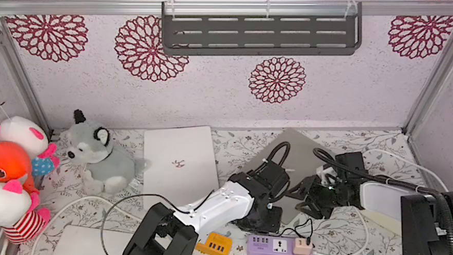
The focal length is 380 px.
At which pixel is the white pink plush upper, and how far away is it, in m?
(23, 132), 0.956 m
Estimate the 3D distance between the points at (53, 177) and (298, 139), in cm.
75.8
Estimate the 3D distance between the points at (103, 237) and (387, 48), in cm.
91.7
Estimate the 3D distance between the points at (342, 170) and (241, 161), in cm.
34.8
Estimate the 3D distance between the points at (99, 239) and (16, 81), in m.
0.706
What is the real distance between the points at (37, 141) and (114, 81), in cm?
29.0
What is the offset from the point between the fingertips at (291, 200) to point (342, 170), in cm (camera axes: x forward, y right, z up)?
-15.0, 8.6, 8.1
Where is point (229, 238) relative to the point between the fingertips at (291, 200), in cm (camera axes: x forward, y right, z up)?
-4.3, -16.8, -9.5
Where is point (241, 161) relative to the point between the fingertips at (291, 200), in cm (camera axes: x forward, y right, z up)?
12.6, -12.5, 10.4
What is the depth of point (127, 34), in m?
1.021
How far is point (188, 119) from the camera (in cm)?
125.4
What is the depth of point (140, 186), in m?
1.088
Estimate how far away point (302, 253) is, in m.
0.924
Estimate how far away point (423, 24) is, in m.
1.007
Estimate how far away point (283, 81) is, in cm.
115.0
